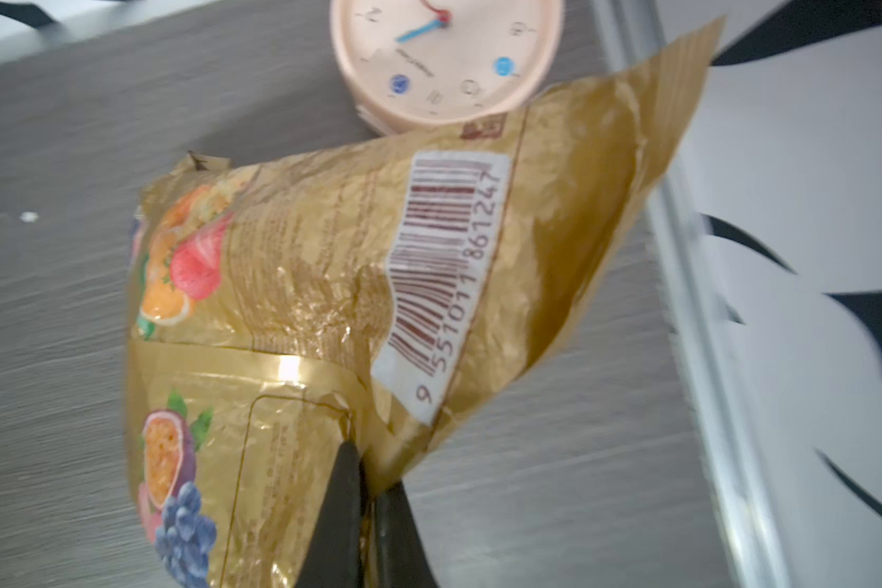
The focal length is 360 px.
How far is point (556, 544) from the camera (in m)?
0.21
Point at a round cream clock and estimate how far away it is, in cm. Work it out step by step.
Location: (446, 37)
Opposite edges: (332, 44), (557, 44)
Size in the image = 557 - 332 = 225 px
Real size ≈ 12.4 cm
Depth = focal length * real size / size in the image = 360 * 12.4 / 225 = 19.8 cm
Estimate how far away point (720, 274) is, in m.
0.24
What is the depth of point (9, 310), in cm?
25.1
